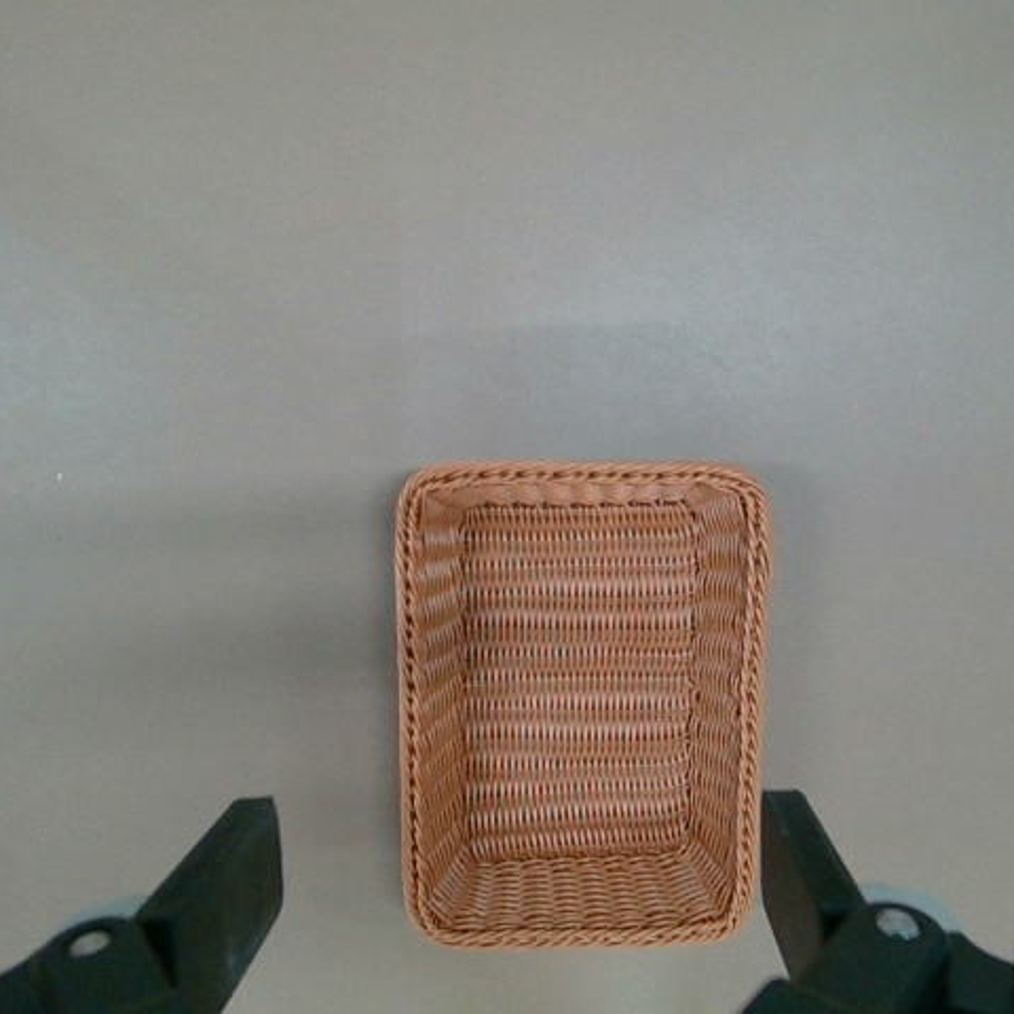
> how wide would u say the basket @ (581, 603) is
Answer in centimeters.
23.8 cm
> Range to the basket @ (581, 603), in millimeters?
591 mm
